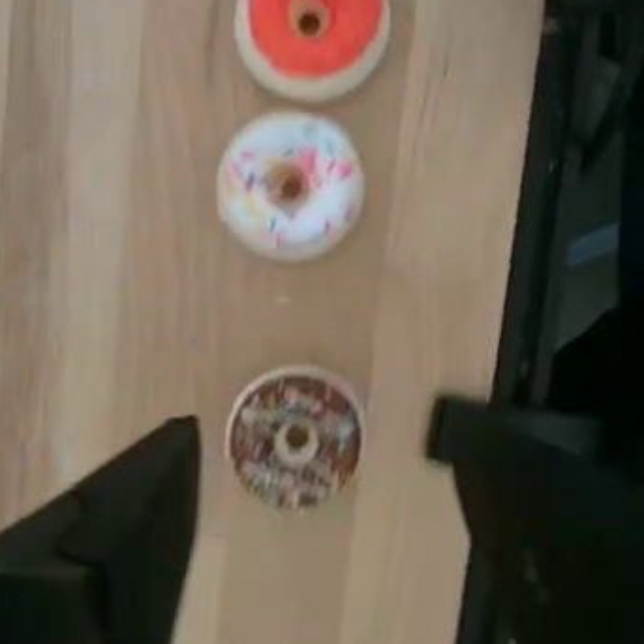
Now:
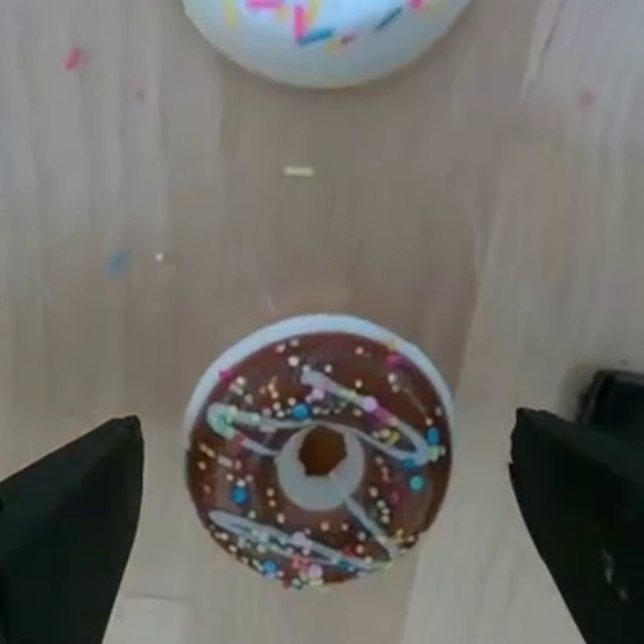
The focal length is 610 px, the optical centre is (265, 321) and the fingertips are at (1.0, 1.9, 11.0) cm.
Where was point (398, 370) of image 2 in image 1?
[331, 389]
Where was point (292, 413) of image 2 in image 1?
[281, 411]
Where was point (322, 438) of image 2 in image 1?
[297, 430]
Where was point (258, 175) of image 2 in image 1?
[263, 302]
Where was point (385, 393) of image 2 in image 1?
[326, 398]
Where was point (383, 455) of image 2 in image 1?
[326, 434]
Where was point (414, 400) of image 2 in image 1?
[339, 401]
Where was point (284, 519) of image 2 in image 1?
[279, 466]
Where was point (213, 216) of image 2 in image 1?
[240, 324]
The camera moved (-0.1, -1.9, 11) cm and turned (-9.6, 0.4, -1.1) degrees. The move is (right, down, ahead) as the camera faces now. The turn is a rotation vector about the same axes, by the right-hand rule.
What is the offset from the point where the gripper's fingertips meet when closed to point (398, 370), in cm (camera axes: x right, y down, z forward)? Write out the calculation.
Match in image 1: (331, 389)
Lens distortion: small
Without the rotation = (331, 389) rotated by (9.6, -0.4, 1.1) degrees = (326, 288)
Disparity in y = 288 − 370 = -82 px
Pixels from centre = 288 − 321 = -33 px
Depth = (focal length × move down − pixels from centre × move ahead) / disparity = (610 × (-1.9) − (-33) × 11) / (-82) = (-1159 − (-363)) / (-82) = -796 / (-82) = 9.7 cm
Right of the camera = (x − centre x) × depth / focal length = (398 − 265) × 9.7 / 610 = 2.1 cm
Down from the camera = (y − centre y) × depth / focal length = (370 − 321) × 9.7 / 610 = 0.8 cm
From the fingertips = (right, down, depth) − fingertips = (2.1, 0.8, 9.7) − (1.0, 1.9, 11.0) = (1.1, -1.1, -1.3) cm
Would closing now pinch that exact spot? maybe
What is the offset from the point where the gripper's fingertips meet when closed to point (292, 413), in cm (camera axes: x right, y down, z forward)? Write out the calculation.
Match in image 1: (281, 411)
Lens distortion: small
Without the rotation = (281, 411) rotated by (9.6, -0.4, 1.1) degrees = (276, 308)
Disparity in y = 308 − 413 = -105 px
Pixels from centre = 308 − 321 = -13 px
Depth = (focal length × move down − pixels from centre × move ahead) / disparity = (610 × (-1.9) − (-13) × 11) / (-105) = (-1159 − (-143)) / (-105) = -1016 / (-105) = 9.7 cm
Right of the camera = (x − centre x) × depth / focal length = (292 − 265) × 9.7 / 610 = 0.4 cm
Down from the camera = (y − centre y) × depth / focal length = (413 − 321) × 9.7 / 610 = 1.5 cm
From the fingertips = (right, down, depth) − fingertips = (0.4, 1.5, 9.7) − (1.0, 1.9, 11.0) = (-0.6, -0.4, -1.3) cm
Would closing now pinch that exact spot? yes
